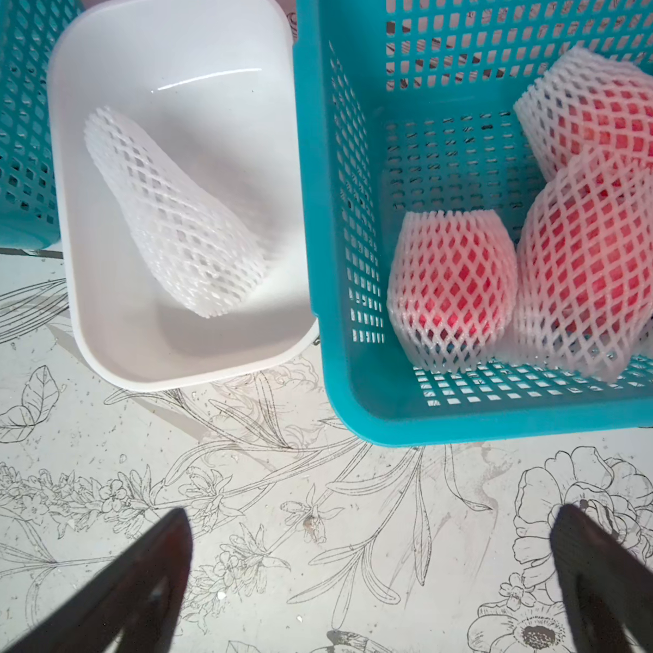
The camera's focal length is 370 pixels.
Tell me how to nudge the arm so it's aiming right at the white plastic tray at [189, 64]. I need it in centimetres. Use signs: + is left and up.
(+14.5, +12.7)
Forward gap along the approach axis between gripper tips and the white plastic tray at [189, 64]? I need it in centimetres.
27.6
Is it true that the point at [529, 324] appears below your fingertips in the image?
no
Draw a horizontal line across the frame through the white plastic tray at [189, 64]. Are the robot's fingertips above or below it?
below
